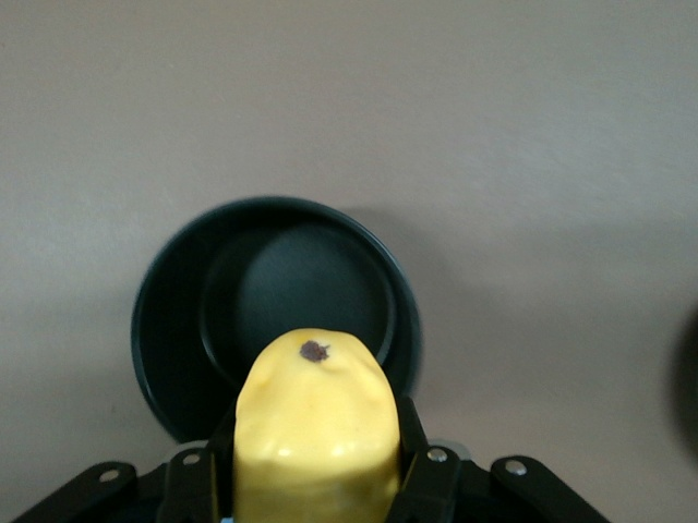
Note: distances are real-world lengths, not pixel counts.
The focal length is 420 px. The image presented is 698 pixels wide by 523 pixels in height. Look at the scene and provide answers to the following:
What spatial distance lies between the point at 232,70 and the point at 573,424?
1.252ft

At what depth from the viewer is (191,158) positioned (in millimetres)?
325

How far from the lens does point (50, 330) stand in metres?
0.342

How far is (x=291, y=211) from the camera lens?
0.942 ft

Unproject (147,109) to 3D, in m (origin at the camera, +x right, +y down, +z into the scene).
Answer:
(-0.158, -0.119, 0.324)

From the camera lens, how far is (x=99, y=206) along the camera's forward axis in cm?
33.1

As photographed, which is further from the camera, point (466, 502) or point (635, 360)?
point (635, 360)

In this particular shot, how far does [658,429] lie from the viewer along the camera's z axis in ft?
1.074

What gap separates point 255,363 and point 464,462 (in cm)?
6.8

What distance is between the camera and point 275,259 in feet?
1.065

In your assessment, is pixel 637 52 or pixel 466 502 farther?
pixel 637 52

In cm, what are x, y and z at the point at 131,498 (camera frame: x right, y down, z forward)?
(-5.5, 5.9, 10.5)

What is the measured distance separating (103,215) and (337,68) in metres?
0.216

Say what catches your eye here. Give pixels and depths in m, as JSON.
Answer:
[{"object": "potato", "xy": [313, 435], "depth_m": 0.110}]

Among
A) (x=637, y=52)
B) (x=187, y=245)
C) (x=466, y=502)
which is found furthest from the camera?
(x=637, y=52)

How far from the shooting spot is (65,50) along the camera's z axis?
1.058ft

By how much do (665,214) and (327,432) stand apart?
32.8 cm

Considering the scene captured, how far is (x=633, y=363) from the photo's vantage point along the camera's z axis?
324 mm
